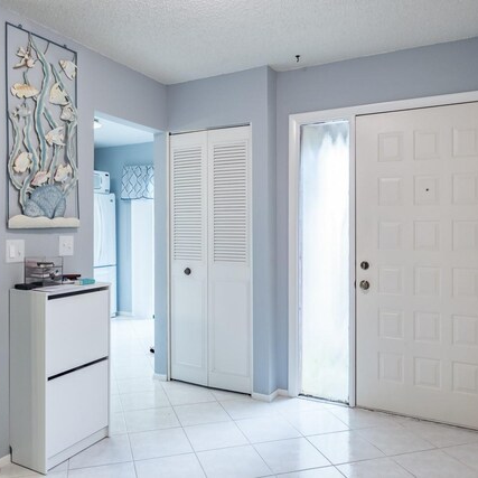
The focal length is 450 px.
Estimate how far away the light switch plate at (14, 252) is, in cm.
250.0
